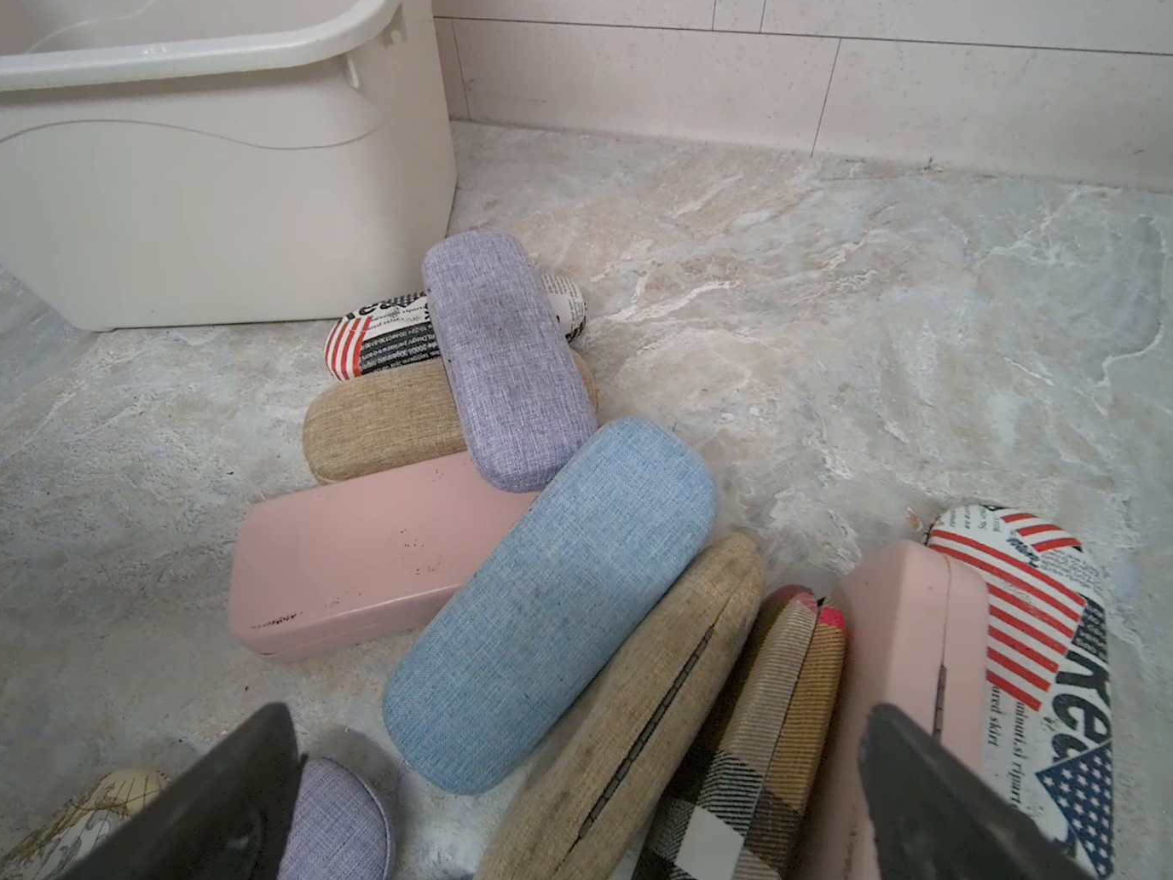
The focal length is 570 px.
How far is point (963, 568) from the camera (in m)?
0.203
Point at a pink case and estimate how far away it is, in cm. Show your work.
Pixel: (354, 557)
Edges: (361, 477), (401, 630)
Span in pixels = sqrt((401 - 361)^2 + (630 - 477)^2) = 158 px
Physical span: about 7.2 cm
Distance = focal length * physical span / span in pixels = 570 * 7.2 / 158 = 26.0 cm
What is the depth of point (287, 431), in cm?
35.3
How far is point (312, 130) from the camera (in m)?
0.285
